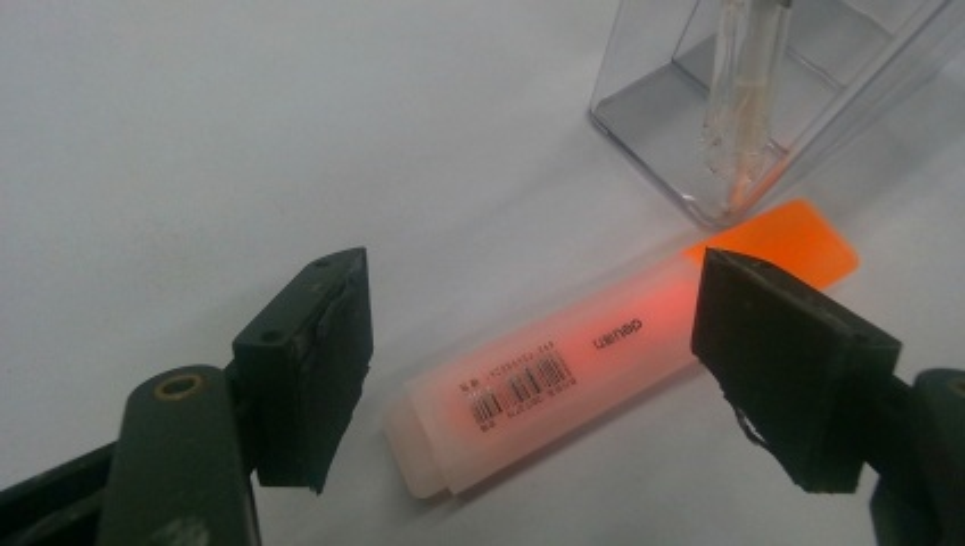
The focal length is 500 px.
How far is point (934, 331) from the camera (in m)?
0.134
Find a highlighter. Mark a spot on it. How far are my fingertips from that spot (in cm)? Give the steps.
Where the fingertips would meet: pixel (526, 281), depth ≈ 11.2 cm
Highlighter: pixel (488, 408), depth ≈ 10.2 cm
Forward = object depth − fingertip depth = 10.2 − 11.2 = -1.0 cm
Right of the fingertips ≈ -0.9 cm
Down from the fingertips ≈ 2.6 cm
Straight-line distance = √(forward² + right² + down²) = √((-1.0)² + (-0.9)² + 2.6²) = 2.9 cm
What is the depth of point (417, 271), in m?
0.134
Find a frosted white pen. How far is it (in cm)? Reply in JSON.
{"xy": [752, 30], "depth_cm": 9.9}
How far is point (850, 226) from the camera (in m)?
0.149
